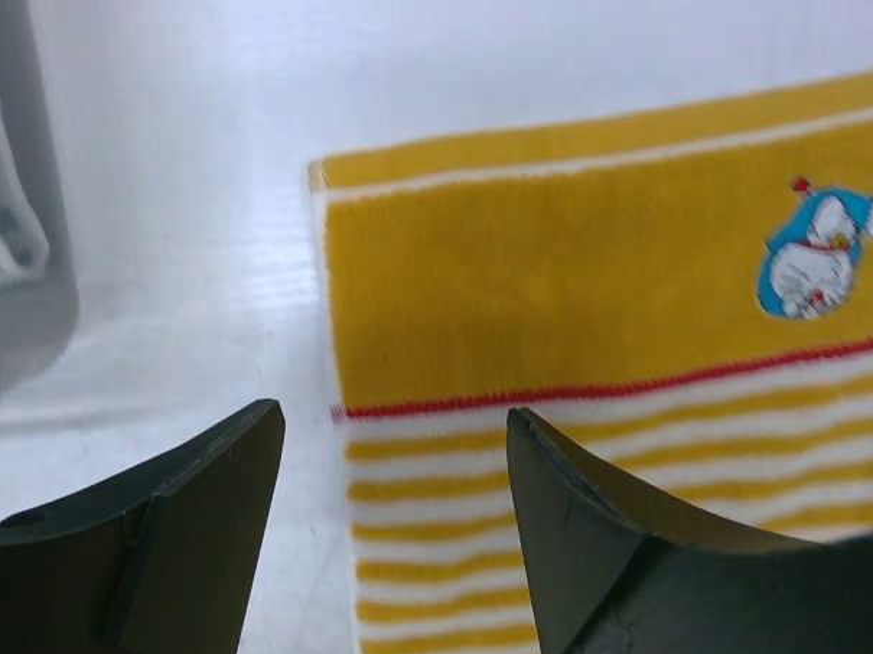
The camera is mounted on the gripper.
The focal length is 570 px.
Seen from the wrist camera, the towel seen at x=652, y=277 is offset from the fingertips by 9.0 centimetres right.
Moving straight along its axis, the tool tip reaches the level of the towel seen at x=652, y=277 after 6.9 centimetres.
